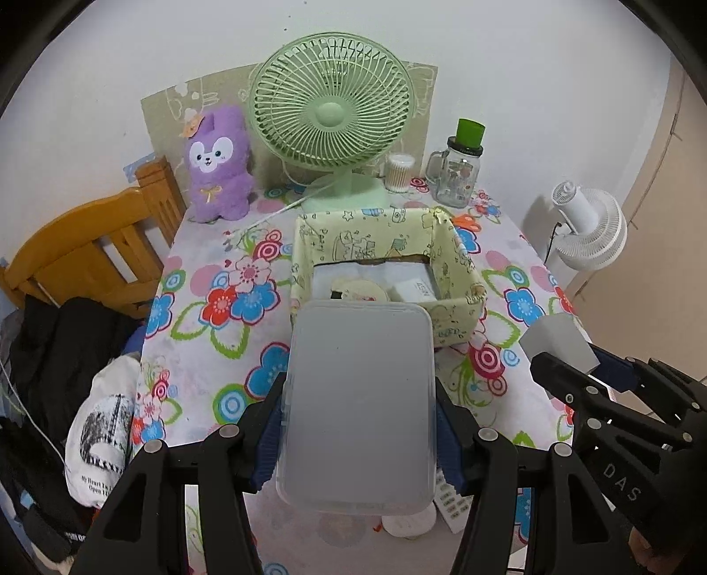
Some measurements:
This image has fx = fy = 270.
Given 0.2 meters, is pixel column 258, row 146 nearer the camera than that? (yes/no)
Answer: No
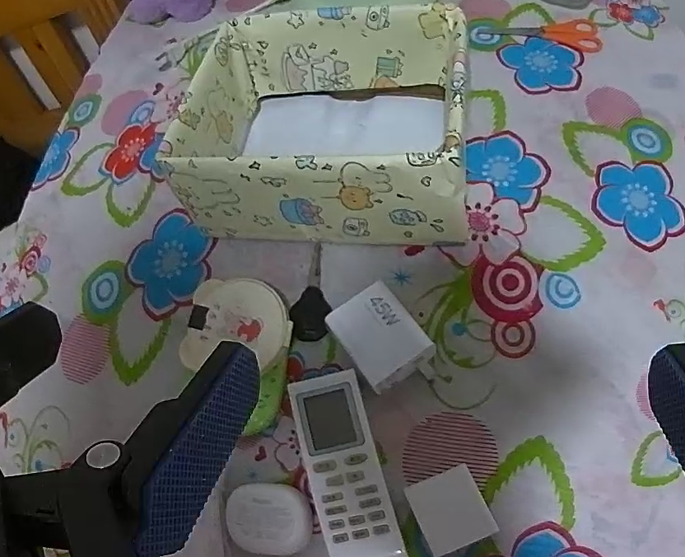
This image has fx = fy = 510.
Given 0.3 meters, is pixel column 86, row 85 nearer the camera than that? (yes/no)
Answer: No
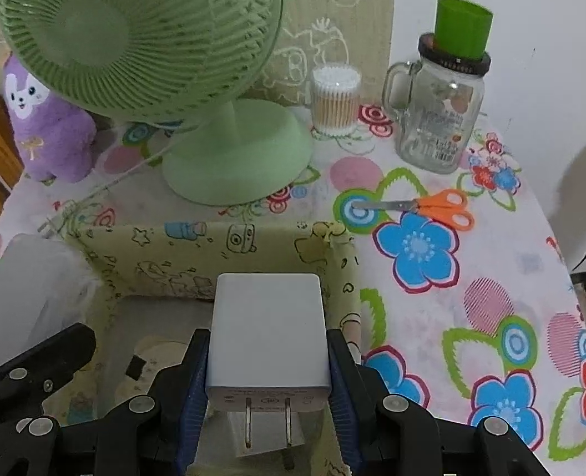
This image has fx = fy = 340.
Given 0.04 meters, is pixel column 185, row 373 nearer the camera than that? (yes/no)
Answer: No
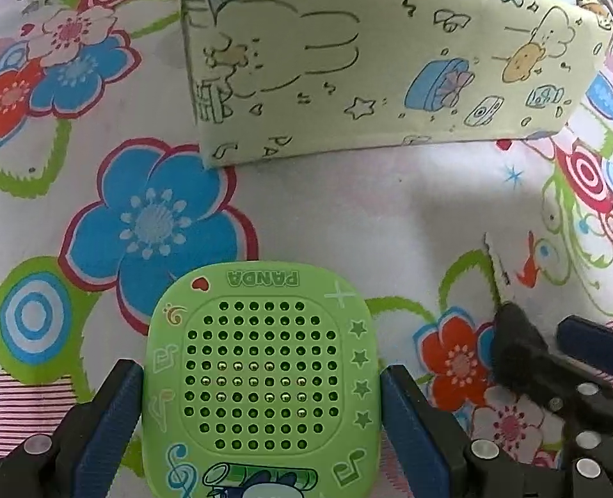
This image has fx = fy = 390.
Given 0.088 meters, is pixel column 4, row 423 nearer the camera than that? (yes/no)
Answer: No
